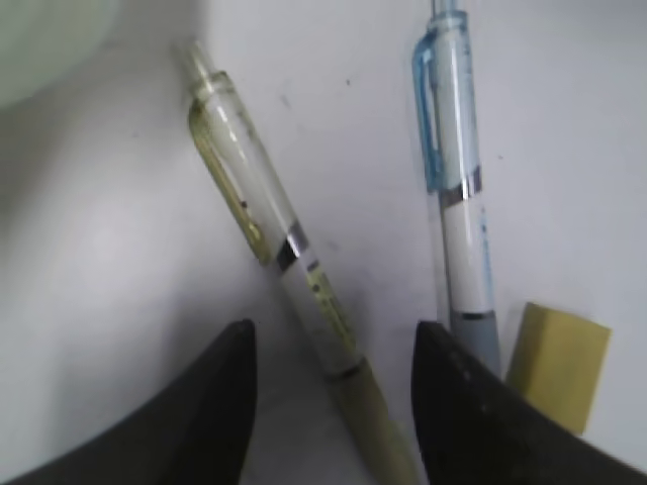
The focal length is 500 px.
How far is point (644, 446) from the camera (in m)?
0.166
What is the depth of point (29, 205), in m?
0.127
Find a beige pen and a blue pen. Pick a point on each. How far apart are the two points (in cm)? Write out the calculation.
Beige pen: pixel (294, 274), depth: about 13.7 cm
Blue pen: pixel (457, 216), depth: about 14.9 cm
Difference in the image plane: about 5.1 cm
Depth difference = 14.9 - 13.7 = 1.2 cm
Total distance = sqrt(difference in the image plane^2 + depth difference^2) = sqrt(5.1^2 + 1.2^2) = 5.2 cm
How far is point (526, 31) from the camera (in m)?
0.153
